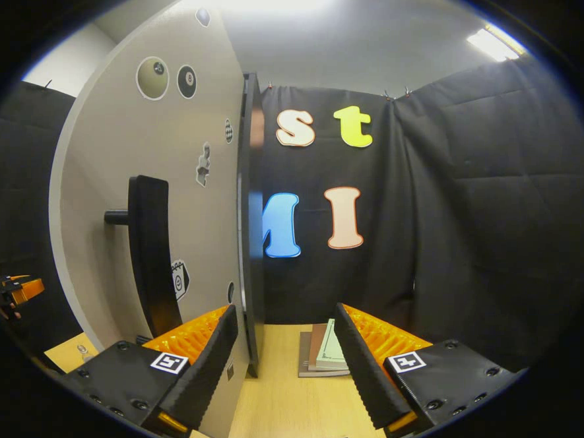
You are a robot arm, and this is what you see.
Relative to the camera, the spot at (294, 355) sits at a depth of 58.2 cm.
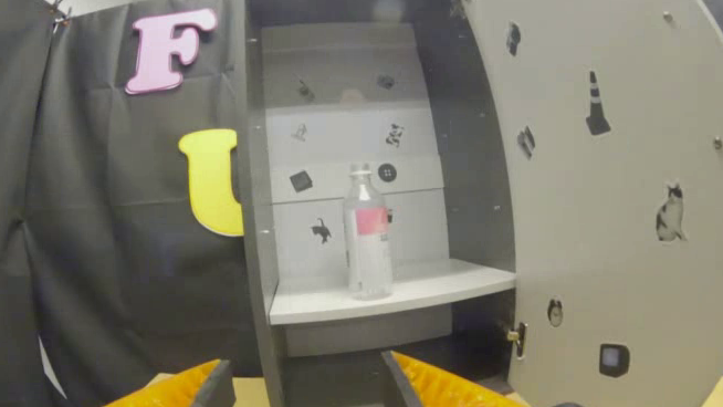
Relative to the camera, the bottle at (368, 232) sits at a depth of 47.5 cm.
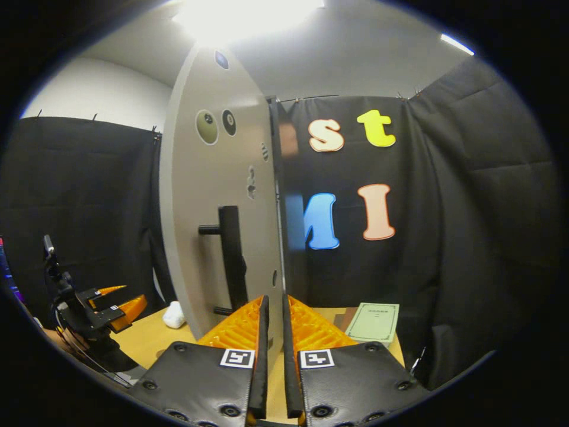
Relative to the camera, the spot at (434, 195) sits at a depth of 54.5 cm.
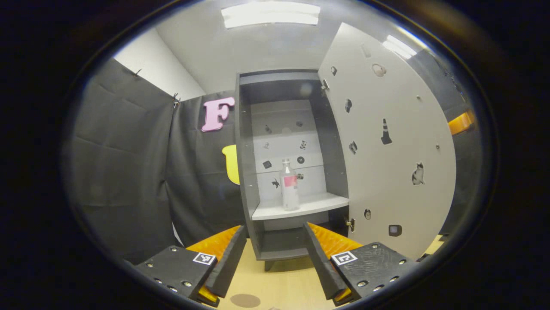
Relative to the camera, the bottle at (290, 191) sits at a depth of 46.1 cm.
